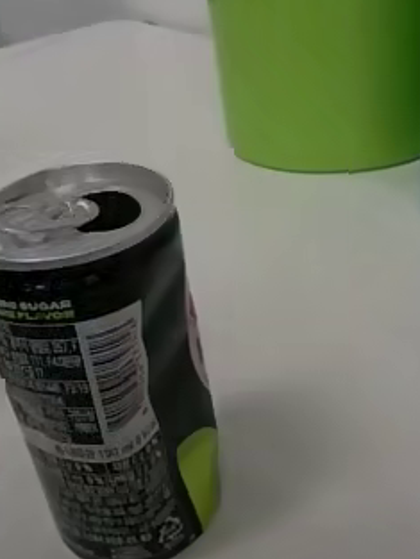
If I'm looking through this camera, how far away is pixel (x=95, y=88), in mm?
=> 627 millimetres
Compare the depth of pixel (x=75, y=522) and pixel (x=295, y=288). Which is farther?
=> Pixel (x=295, y=288)
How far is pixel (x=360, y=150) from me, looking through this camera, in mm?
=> 398 millimetres
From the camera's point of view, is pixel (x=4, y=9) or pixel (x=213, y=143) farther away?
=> Pixel (x=4, y=9)
